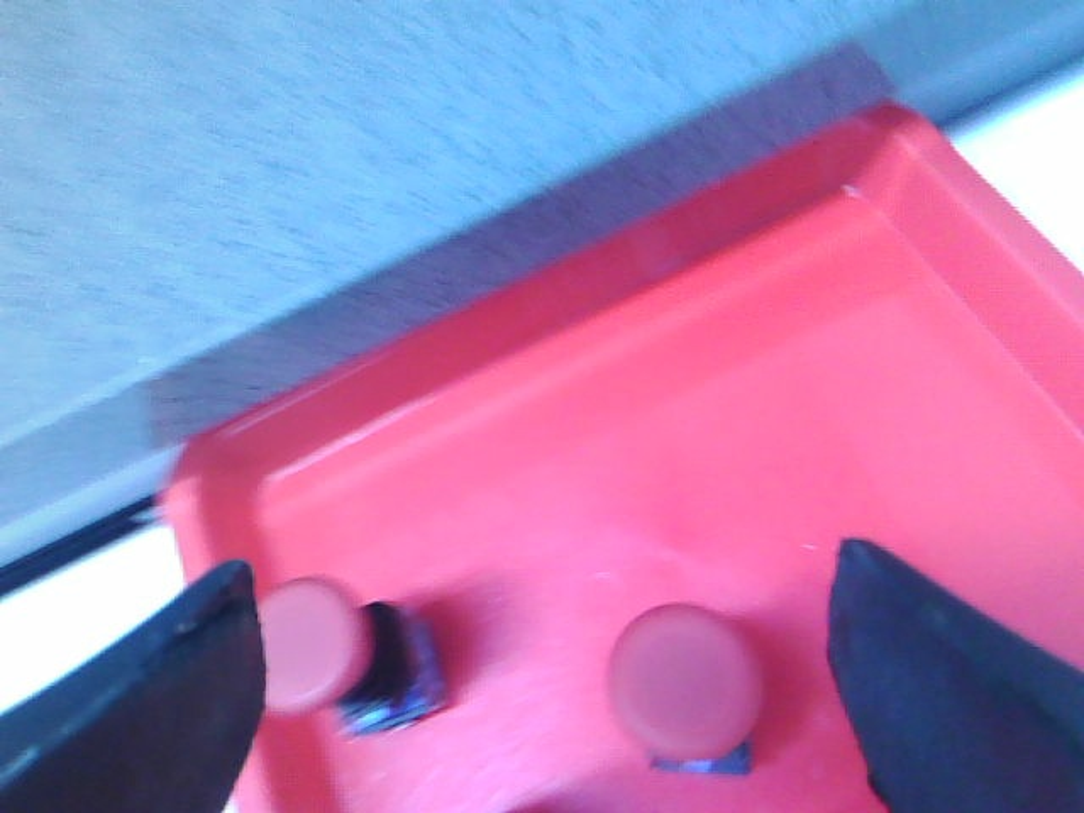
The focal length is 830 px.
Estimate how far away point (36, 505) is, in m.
0.302
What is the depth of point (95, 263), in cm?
29.5
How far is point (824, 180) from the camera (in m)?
0.333
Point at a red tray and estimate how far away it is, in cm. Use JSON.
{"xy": [825, 351], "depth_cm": 31.9}
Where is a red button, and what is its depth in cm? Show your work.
Position in the image: (686, 685)
Edges: (610, 682), (761, 682)
Span in pixels = 761 - 610 = 151 px
True span ≈ 3.7 cm
Depth = focal length · true span / span in pixels = 830 · 3.7 / 151 = 20.3 cm
